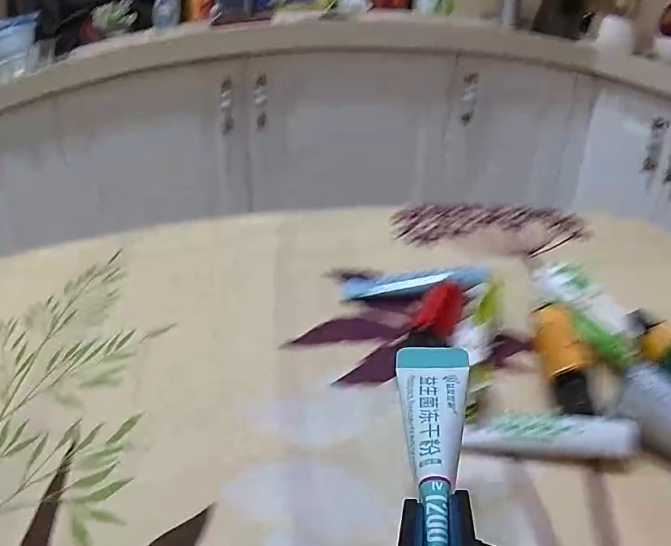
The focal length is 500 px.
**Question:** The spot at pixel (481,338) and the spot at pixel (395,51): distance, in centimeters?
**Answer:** 91.1 cm

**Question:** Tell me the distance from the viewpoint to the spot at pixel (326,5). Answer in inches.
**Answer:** 55.8 in

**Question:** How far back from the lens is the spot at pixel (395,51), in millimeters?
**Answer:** 981 mm

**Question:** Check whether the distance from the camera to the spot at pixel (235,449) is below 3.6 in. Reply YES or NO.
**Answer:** NO

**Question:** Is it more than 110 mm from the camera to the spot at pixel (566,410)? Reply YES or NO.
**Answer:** YES

